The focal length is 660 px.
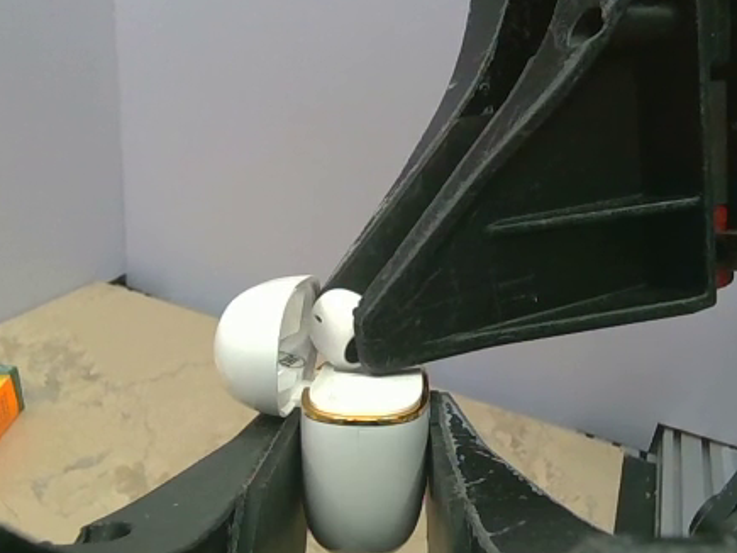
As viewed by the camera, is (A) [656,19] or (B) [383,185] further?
(B) [383,185]

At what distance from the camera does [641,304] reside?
14.2 centimetres

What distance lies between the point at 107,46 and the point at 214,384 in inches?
17.35

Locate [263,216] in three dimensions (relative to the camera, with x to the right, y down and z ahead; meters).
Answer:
(-0.130, -0.074, 0.836)

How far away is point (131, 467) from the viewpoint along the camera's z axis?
581 millimetres

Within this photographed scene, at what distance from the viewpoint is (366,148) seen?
0.746 metres

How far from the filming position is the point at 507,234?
13.5cm

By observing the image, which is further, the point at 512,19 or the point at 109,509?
the point at 109,509

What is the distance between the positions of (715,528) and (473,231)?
1.192 feet

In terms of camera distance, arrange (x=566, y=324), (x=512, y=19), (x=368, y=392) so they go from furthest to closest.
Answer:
(x=512, y=19) → (x=566, y=324) → (x=368, y=392)

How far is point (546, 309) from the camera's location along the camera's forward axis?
141 mm

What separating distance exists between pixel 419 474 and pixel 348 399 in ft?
0.057

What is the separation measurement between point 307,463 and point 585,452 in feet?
2.044

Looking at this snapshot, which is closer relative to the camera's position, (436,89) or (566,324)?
(566,324)

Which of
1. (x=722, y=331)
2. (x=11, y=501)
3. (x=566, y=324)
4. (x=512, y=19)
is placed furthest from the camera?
(x=722, y=331)

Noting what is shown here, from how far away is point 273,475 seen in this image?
94 mm

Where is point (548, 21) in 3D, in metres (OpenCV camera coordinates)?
(0.046, -0.065, 0.167)

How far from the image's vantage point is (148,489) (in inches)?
22.00

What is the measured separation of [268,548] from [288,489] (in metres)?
0.016

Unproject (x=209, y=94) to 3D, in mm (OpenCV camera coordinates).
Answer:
(-190, -218, 810)

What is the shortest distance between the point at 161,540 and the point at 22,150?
79.8cm

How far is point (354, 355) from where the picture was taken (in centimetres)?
13.0

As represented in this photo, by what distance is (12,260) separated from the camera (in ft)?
2.565
